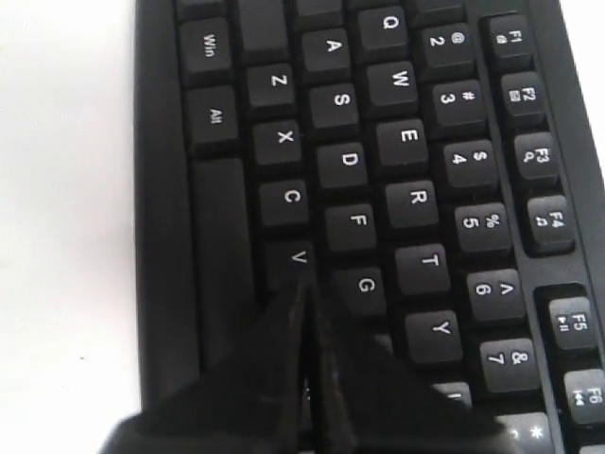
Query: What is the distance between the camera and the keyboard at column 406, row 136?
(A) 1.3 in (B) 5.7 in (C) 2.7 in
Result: B
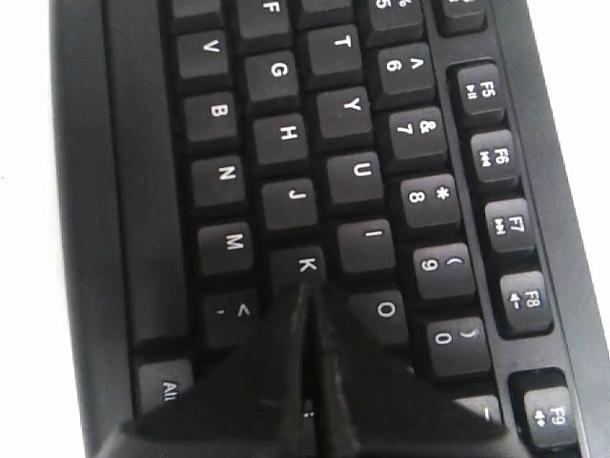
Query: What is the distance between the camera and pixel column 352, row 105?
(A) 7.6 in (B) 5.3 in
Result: B
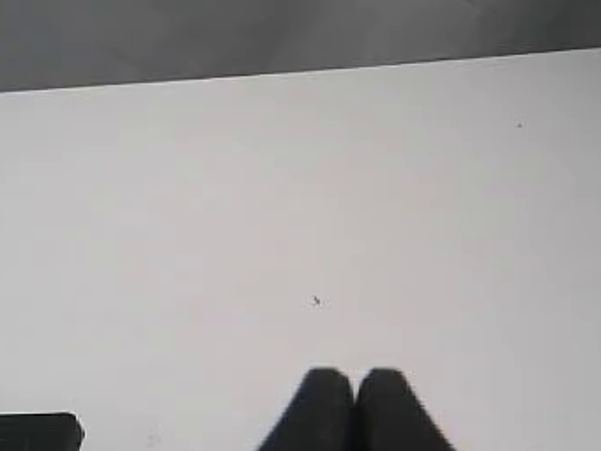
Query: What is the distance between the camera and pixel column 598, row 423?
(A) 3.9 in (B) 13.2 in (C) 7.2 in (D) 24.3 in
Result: B
